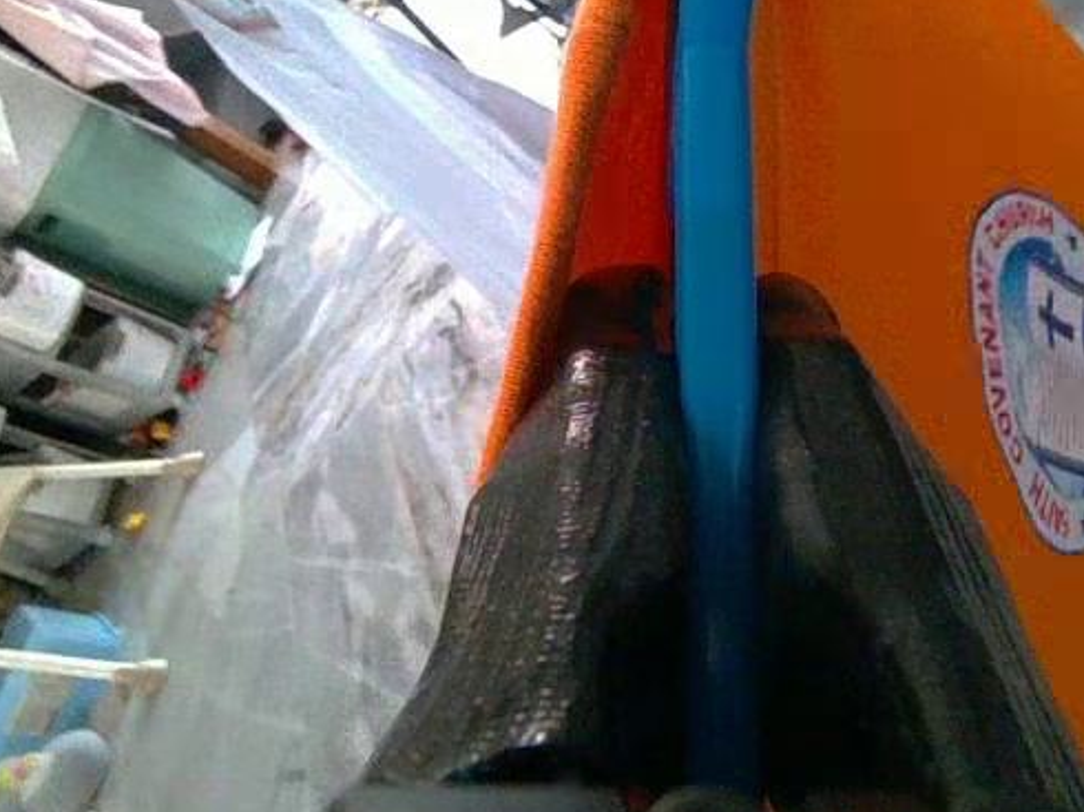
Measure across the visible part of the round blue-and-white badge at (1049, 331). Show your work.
True span ≈ 6.7 cm
Edge pixels: (1035, 194), (1073, 554)
Apparent span = √((1073 − 1035)² + (554 − 194)²) = 362 px
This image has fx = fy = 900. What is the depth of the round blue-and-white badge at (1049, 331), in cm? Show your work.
Depth = focal length × true span ÷ apparent span = 900 × 6.7 ÷ 362 = 16.7 cm
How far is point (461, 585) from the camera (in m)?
0.06
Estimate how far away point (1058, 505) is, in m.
0.16
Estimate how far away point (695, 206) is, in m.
0.08
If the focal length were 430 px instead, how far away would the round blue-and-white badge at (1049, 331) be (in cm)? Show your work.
Depth = focal length × true span ÷ apparent span = 430 × 6.7 ÷ 362 = 8.0 cm
